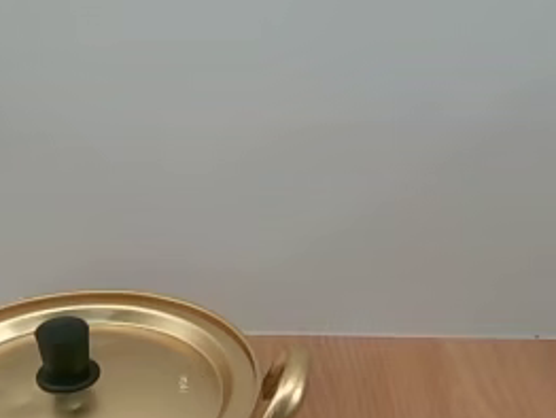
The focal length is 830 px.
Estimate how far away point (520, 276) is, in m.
0.508
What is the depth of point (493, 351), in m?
0.518
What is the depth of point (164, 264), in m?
0.519
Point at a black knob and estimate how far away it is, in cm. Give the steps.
Position in the image: (64, 351)
Endpoints: (65, 314), (68, 393)
Size in pixels = sqrt((68 - 65)**2 + (393 - 314)**2) = 79 px
Real size ~ 3.3 cm
Distance = focal length * real size / size in pixels = 830 * 3.3 / 79 = 34.7 cm
